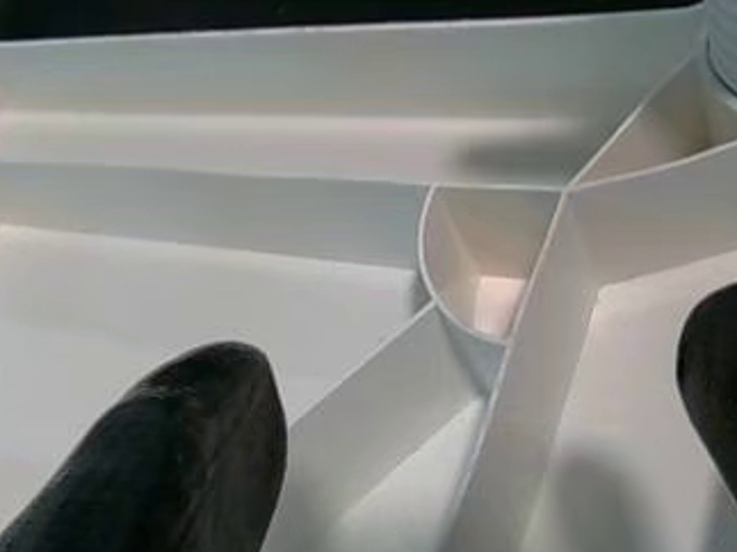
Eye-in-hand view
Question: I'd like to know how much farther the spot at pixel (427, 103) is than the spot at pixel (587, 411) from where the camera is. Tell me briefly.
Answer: Around 5.8 centimetres deeper.

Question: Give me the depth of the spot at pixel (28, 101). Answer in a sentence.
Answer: That's 31.9 centimetres.

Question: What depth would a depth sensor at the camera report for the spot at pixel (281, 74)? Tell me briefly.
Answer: 25.7 centimetres or so.

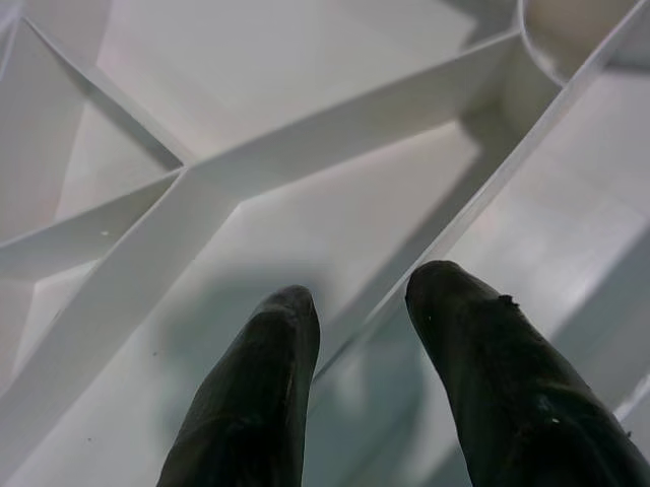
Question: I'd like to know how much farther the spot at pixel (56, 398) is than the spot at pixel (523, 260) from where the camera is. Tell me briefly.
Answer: Around 2.6 centimetres deeper.

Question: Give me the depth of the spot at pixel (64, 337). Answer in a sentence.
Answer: That's 15.4 centimetres.

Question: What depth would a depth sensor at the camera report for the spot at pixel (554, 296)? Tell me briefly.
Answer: 13.3 centimetres or so.

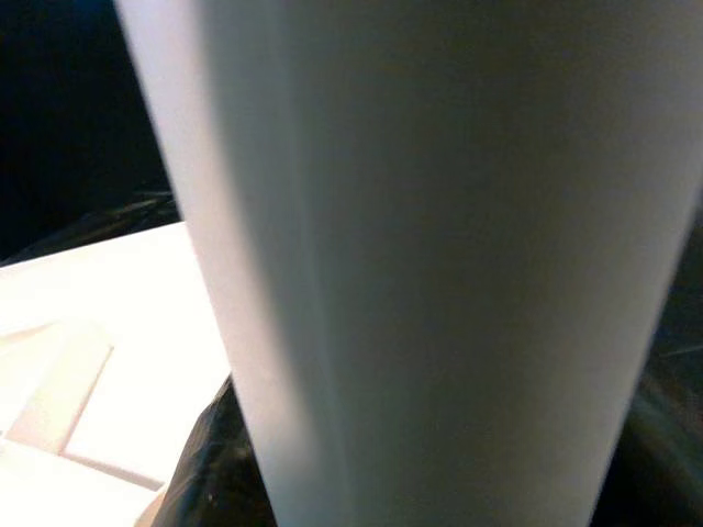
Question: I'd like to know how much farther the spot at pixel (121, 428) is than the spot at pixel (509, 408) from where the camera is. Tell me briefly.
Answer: Around 16.8 centimetres deeper.

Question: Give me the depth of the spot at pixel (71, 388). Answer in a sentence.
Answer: That's 23.8 centimetres.

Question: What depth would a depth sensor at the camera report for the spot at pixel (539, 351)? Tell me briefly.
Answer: 4.2 centimetres or so.

